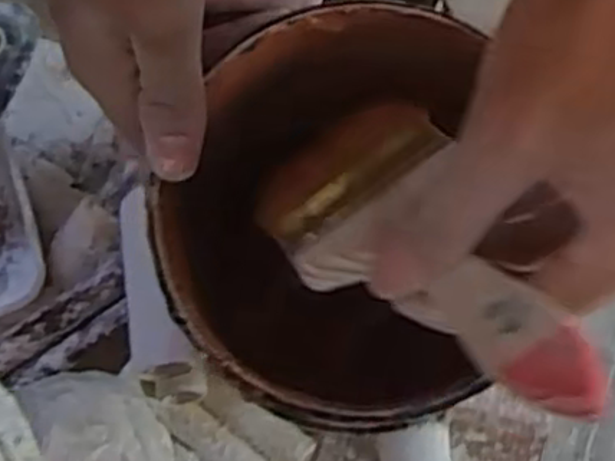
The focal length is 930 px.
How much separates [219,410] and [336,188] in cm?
17.1

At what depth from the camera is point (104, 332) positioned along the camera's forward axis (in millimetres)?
474

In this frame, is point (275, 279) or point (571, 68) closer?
point (571, 68)

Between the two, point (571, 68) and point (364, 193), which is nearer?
point (571, 68)

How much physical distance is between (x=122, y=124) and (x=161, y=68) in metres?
0.038

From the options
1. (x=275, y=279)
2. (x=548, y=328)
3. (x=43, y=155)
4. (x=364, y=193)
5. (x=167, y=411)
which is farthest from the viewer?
(x=275, y=279)

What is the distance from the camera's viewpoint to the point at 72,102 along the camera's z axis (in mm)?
526

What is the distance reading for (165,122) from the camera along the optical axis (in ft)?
1.085

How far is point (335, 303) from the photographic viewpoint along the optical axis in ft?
2.069

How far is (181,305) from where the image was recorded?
333 millimetres

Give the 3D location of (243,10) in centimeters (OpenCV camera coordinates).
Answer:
(-2.5, -8.8, 37.4)

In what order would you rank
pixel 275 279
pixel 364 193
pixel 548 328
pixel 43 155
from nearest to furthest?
1. pixel 548 328
2. pixel 364 193
3. pixel 43 155
4. pixel 275 279

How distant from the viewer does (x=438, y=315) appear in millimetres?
275

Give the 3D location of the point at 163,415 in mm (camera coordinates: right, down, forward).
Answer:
(-70, 91, 457)

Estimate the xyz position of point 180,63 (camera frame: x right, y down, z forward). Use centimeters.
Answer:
(-4.4, -5.7, 32.2)

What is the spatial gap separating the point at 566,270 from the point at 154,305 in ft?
0.810

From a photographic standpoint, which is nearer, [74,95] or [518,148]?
[518,148]

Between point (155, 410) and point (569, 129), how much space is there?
28.6 cm

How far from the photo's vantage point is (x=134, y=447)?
0.435m

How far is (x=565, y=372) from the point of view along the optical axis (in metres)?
0.217

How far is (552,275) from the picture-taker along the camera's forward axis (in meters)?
0.254

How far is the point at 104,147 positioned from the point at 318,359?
20.3 cm

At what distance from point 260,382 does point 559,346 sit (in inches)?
5.18
